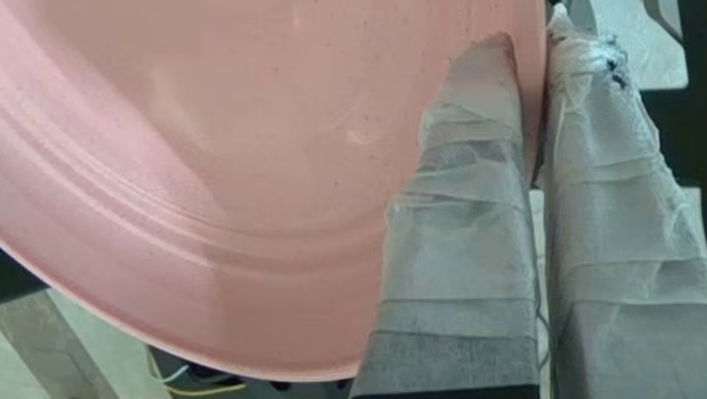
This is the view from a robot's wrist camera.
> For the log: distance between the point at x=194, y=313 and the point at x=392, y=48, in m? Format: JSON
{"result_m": 0.093}
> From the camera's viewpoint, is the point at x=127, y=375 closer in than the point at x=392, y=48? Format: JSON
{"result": false}
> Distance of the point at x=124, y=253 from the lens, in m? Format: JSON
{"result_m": 0.241}
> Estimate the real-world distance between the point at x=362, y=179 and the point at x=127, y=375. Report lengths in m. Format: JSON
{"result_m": 2.540}
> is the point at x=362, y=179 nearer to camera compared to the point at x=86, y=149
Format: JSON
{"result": true}
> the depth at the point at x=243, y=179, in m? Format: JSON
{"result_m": 0.232}
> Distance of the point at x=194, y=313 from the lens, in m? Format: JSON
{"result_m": 0.232}
